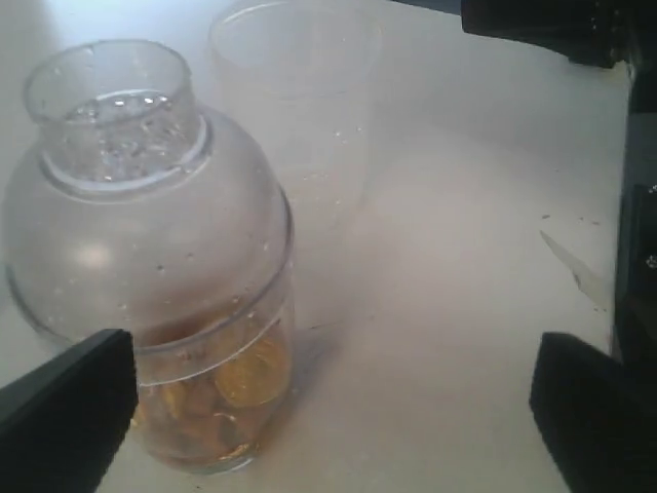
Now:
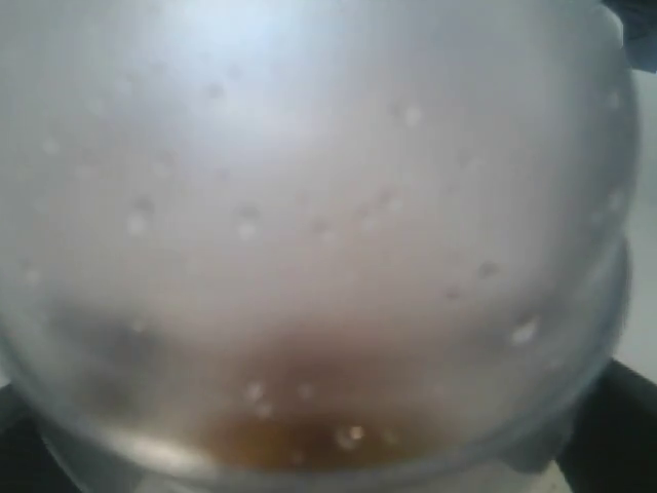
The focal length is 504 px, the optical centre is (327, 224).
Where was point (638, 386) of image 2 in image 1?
on the gripper
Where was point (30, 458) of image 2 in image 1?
on the gripper
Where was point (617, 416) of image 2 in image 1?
on the gripper
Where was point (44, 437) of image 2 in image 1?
on the gripper
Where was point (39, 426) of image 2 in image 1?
on the gripper
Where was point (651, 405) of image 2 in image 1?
on the gripper
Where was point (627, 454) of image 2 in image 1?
on the gripper
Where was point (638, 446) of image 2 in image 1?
on the gripper
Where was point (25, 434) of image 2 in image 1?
on the gripper
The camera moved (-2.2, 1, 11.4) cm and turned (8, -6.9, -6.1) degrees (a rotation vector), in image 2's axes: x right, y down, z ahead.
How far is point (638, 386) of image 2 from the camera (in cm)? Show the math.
Same point in image 1: it moves with the camera, so can't triangulate
Estimated depth ≈ 9.0 cm
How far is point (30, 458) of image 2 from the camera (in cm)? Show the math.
Same point in image 1: it moves with the camera, so can't triangulate
Estimated depth ≈ 8.2 cm
